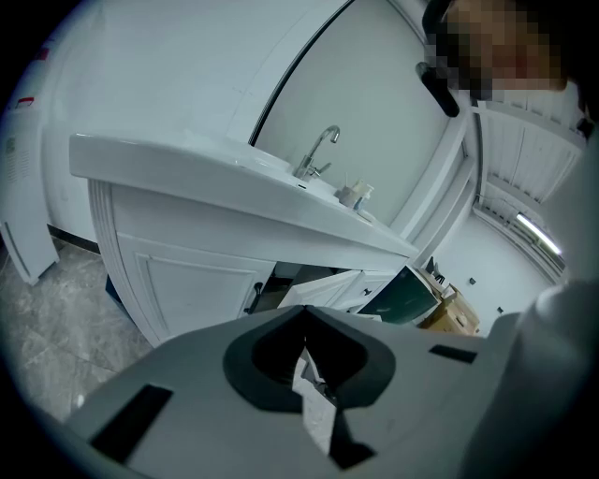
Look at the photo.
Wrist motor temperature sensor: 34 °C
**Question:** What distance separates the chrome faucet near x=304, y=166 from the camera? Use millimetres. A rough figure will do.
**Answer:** 578 mm.

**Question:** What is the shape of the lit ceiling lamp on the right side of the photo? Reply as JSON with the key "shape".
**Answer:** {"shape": "long, thin and straight"}

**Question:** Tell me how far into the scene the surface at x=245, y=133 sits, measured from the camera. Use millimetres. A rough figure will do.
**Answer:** 466 mm.

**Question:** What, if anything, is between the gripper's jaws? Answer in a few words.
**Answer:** A thin whitish-grey, jagged-looking piece

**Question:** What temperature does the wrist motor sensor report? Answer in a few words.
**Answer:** 34 °C

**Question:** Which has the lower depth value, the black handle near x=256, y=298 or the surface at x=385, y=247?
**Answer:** The black handle near x=256, y=298.

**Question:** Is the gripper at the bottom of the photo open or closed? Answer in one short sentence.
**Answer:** The gripper looks nearly closed, with its tips close together.

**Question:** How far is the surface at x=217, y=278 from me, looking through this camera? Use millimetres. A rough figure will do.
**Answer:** 242 mm.

